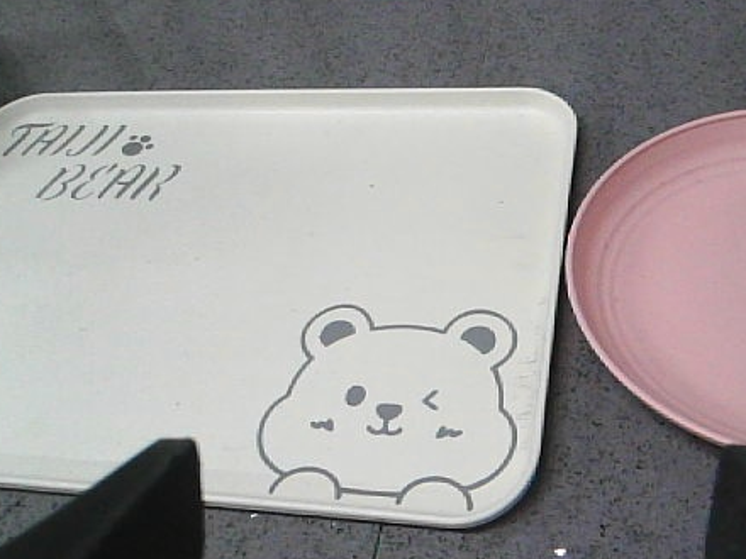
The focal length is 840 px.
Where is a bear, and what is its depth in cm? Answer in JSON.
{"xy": [392, 412], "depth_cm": 37.3}
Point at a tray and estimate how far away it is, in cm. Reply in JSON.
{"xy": [302, 282], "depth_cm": 43.0}
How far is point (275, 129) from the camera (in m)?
0.510
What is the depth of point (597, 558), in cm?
32.3
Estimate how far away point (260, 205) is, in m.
0.471
